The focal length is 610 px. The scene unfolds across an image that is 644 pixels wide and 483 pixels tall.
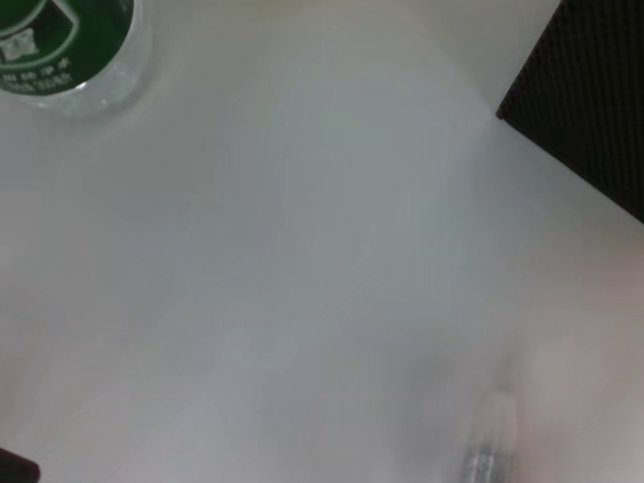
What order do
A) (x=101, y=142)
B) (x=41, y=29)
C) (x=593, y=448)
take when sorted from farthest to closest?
(x=101, y=142) → (x=593, y=448) → (x=41, y=29)

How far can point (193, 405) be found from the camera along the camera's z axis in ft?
0.67

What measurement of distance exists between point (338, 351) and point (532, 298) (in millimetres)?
67

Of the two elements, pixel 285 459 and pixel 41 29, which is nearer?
pixel 41 29

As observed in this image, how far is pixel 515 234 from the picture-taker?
8.19 inches

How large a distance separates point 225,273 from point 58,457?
82mm

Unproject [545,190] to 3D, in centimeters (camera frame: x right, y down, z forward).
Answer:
(7.4, -1.8, 21.0)

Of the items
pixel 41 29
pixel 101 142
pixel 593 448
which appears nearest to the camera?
pixel 41 29

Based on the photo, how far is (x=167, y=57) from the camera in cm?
22.6

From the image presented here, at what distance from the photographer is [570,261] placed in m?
0.21

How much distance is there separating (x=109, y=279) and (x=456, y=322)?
0.12m

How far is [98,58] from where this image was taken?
0.19 m

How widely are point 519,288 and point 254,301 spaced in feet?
0.29

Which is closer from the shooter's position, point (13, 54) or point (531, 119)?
point (13, 54)

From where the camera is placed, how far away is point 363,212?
0.21m

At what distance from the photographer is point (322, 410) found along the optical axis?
20.2cm

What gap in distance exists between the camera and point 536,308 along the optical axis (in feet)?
0.67

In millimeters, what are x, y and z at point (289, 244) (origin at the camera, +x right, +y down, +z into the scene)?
(-14, 0, 212)

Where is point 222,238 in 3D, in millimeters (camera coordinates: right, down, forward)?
(-37, -1, 213)

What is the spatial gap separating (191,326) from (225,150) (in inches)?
2.50

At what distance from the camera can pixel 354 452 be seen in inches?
7.85

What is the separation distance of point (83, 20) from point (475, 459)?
177mm
